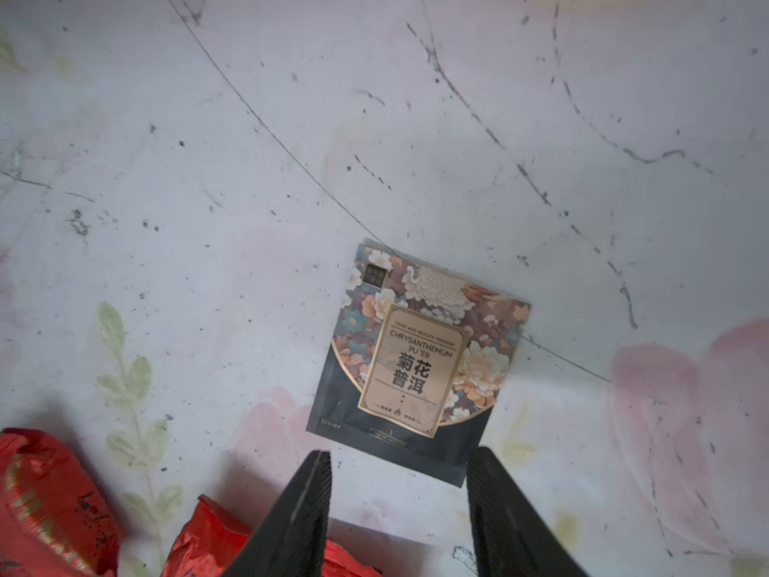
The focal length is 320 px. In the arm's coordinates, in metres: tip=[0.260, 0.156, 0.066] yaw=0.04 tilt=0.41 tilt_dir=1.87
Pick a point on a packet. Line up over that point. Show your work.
Packet: at (427, 333)
Spot straight below the gripper: (411, 389)
Error right in the image ≈ 0.007 m
Error up in the image ≈ 0.026 m
Image right, in the arm's axes = (cos(yaw), sin(yaw)) = (cos(0.04), sin(0.04)) = (0.999, 0.040)
Image up, in the arm's axes = (-sin(yaw), cos(yaw)) = (-0.040, 0.999)
Move = error right × image right + error up × image up = 0.007 × (0.999, 0.040) + 0.026 × (-0.040, 0.999) = (0.006, 0.026) m
New position = tip + move = (0.260, 0.156) + (0.006, 0.026) = (0.266, 0.182) m
Distance to move = √(0.006² + 0.026²) = 0.027 m
Already lined up (within 0.02 m)? 0.027 ≥ 0.02, so no
